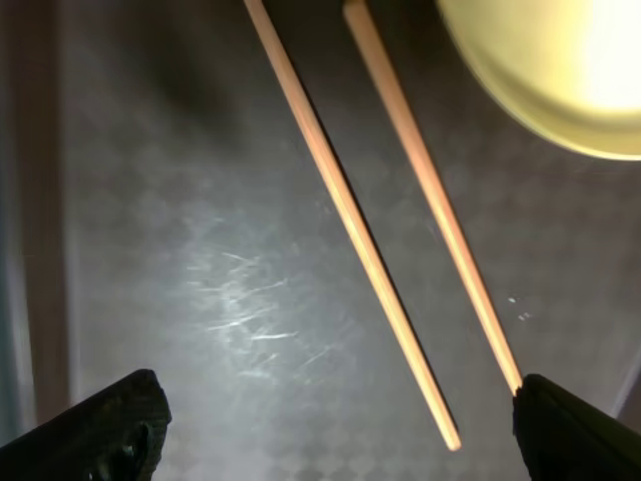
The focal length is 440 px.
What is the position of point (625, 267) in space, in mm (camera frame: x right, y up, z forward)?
(142, -13, 193)

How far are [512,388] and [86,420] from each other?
0.651 feet

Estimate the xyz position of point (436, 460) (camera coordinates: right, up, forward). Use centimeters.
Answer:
(6.1, -11.6, 22.6)

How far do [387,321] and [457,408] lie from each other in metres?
0.066

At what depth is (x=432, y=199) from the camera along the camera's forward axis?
0.561 ft

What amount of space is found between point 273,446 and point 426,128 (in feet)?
0.536

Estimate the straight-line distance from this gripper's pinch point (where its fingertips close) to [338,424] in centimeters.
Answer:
12.8

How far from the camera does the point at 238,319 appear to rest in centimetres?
18.3

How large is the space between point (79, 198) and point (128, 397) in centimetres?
10.1

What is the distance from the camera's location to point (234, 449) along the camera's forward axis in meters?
0.209

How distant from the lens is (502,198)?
175 millimetres

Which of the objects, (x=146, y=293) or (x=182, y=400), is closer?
(x=146, y=293)

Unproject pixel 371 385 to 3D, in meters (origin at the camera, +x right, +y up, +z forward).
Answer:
(0.024, -0.068, 0.203)

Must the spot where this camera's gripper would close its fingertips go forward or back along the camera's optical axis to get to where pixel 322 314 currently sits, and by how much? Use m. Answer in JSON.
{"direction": "forward", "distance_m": 0.091}

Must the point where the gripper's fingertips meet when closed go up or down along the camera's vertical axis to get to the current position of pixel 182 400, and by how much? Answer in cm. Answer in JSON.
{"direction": "down", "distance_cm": 3.7}

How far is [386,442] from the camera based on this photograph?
21.8 centimetres

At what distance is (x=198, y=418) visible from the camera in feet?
0.659

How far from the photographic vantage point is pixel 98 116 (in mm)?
150

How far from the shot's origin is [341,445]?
0.215 metres

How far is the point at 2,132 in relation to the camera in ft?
0.467

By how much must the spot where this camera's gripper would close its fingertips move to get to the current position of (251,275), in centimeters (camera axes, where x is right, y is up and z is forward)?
(-3.1, 2.0, 8.2)

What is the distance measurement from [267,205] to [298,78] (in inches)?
1.86

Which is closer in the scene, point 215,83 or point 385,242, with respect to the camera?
point 215,83

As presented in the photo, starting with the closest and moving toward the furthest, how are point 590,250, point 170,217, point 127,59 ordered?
point 127,59
point 170,217
point 590,250

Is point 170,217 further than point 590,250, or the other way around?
point 590,250

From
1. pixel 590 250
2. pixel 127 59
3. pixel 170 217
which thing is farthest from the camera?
pixel 590 250
